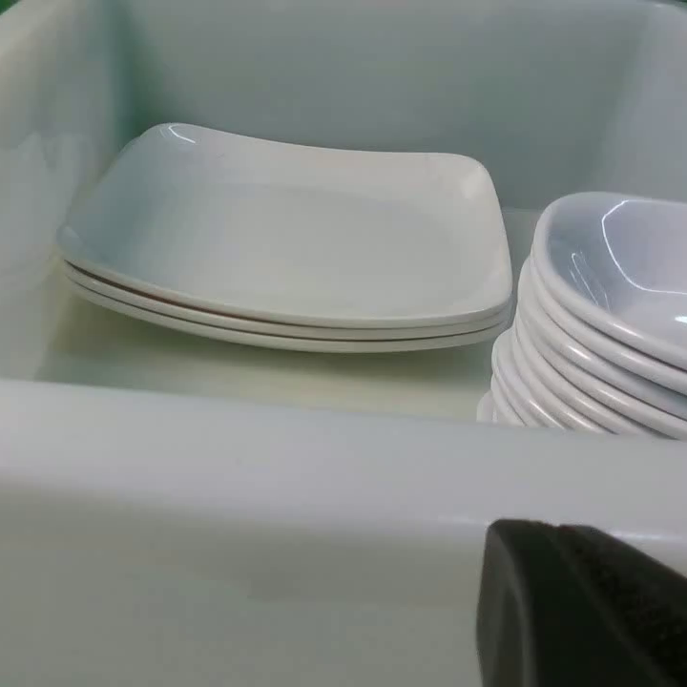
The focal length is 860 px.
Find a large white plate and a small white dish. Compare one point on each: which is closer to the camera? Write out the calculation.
Large white plate: pixel (251, 227), depth: about 52.4 cm
Small white dish: pixel (213, 332), depth: about 42.8 cm
Compare the depths: 42.8 < 52.4
Closer: small white dish
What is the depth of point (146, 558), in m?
0.149
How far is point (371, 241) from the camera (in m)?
0.517
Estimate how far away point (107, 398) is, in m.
0.165
